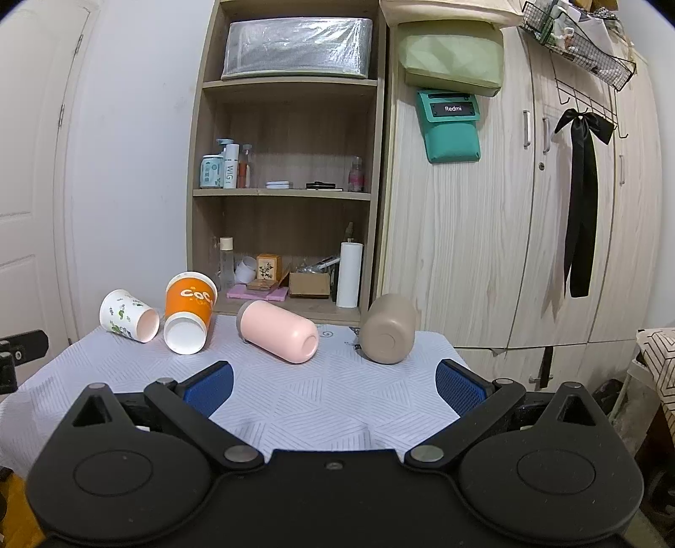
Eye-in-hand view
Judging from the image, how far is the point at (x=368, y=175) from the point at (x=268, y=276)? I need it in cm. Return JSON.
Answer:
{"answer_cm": 43.5}
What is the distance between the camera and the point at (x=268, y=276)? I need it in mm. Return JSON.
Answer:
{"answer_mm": 976}
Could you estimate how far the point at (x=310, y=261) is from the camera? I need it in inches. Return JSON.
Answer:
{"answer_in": 41.8}
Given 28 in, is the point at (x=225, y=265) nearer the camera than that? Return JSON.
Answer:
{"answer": false}
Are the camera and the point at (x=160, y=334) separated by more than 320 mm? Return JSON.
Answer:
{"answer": true}
